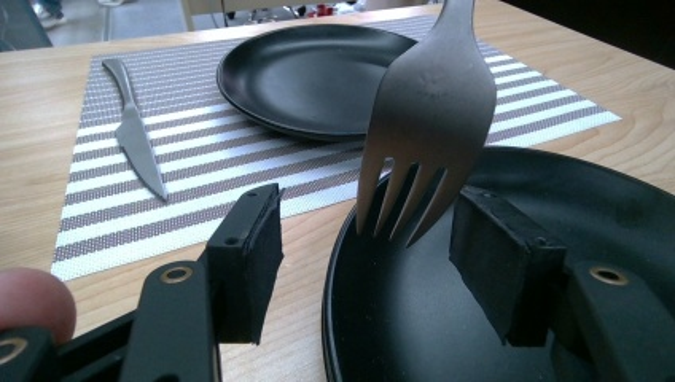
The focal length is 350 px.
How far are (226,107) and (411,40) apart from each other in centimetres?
20.0

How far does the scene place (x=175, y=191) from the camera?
22.8 cm

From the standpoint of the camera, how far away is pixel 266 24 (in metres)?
0.46

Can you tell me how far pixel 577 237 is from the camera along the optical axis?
0.19 m

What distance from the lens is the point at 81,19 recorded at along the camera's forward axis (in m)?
2.18

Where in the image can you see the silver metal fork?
(430, 120)

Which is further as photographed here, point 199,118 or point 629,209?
point 199,118

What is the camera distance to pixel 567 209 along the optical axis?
200 millimetres

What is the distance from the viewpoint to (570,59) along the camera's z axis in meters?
0.41

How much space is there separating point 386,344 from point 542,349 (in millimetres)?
69

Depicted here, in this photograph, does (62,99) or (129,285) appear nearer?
(129,285)

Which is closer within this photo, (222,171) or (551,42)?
(222,171)

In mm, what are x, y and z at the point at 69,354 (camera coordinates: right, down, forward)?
(-44, 27, 56)

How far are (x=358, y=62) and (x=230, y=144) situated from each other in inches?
6.72

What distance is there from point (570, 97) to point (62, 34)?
2.61 meters

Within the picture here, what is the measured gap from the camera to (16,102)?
11.72 inches

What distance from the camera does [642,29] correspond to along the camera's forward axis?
966mm

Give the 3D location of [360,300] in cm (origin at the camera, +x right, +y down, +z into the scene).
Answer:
(1.0, 4.6, 14.7)
